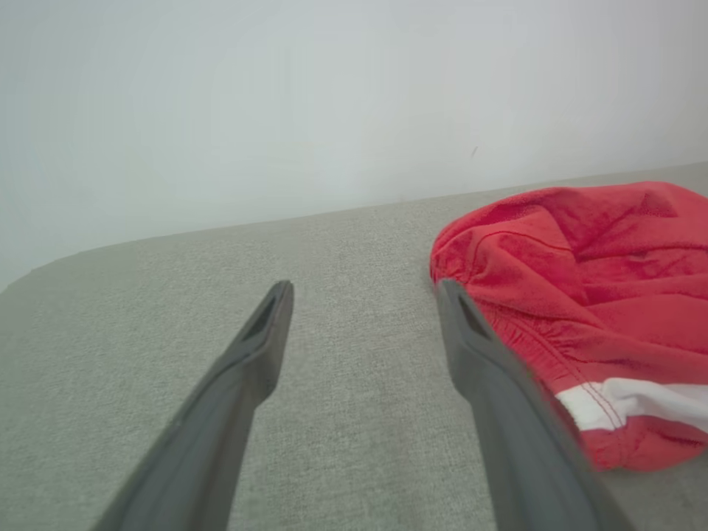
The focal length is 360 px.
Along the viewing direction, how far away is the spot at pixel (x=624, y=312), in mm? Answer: About 183mm.
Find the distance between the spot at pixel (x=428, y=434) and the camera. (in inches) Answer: Somewhere near 7.3in.
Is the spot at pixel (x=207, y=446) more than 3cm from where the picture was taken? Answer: yes
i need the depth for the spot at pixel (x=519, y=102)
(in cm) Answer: Roughly 53.9cm from the viewpoint.
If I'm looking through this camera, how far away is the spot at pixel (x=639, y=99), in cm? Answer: Its depth is about 56.1cm.
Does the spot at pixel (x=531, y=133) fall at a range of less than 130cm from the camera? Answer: yes
